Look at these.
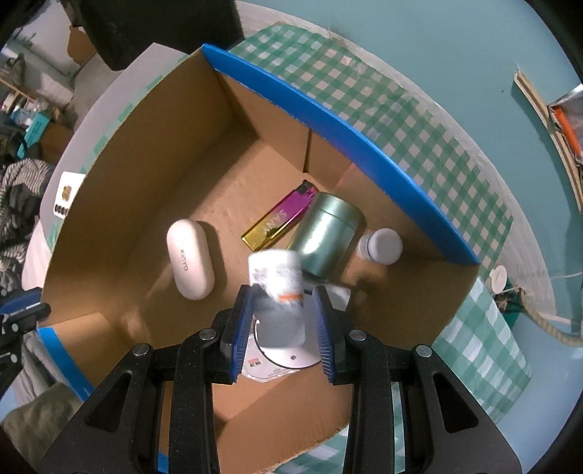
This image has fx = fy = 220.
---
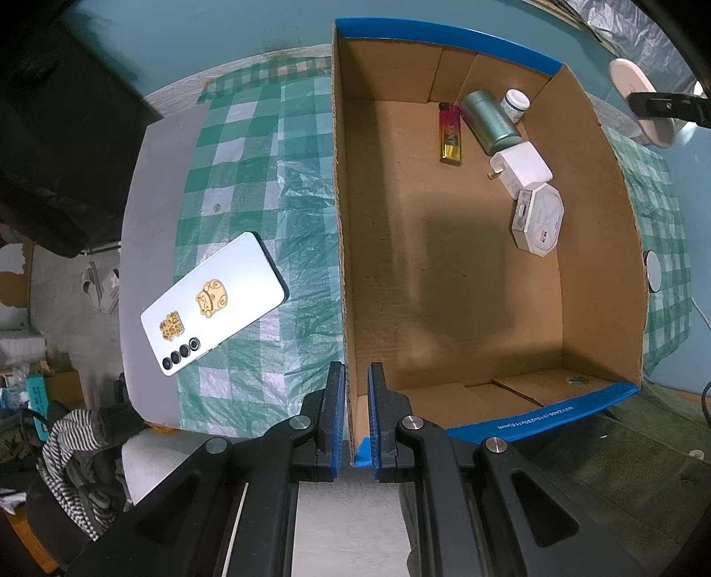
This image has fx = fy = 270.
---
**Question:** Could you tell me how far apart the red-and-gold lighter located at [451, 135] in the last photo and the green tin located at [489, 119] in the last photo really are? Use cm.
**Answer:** 4.3

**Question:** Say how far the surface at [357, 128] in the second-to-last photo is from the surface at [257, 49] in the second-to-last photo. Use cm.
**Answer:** 46.0

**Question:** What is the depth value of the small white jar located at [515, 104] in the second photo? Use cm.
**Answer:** 18.7

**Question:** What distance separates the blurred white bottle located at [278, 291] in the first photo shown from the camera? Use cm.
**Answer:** 12.7

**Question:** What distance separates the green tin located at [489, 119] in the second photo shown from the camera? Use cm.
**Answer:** 19.8

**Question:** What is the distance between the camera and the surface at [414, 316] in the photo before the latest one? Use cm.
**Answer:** 11.4

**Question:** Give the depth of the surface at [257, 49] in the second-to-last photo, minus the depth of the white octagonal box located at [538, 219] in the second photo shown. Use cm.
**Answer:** 37.5

